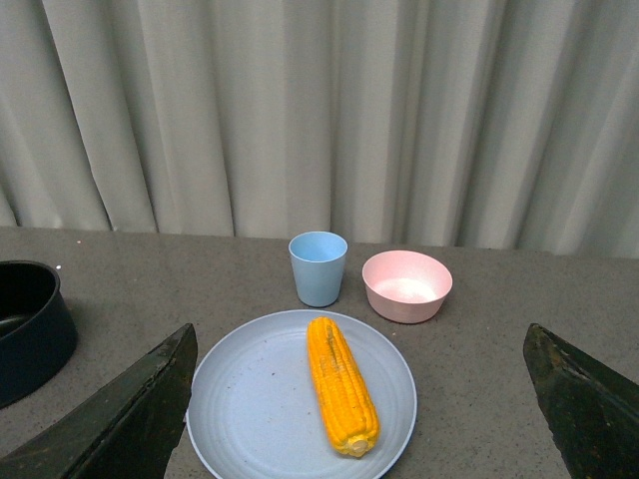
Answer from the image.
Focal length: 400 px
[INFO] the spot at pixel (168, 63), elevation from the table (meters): 0.295
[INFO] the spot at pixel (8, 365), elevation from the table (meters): 0.050
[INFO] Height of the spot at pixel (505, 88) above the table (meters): 0.261
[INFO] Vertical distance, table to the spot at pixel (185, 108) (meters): 0.234
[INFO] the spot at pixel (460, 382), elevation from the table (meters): 0.000
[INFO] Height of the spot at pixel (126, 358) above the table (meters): 0.000
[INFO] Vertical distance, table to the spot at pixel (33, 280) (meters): 0.066
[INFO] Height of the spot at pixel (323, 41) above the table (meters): 0.323
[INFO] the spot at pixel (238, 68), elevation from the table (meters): 0.285
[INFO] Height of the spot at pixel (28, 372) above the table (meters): 0.026
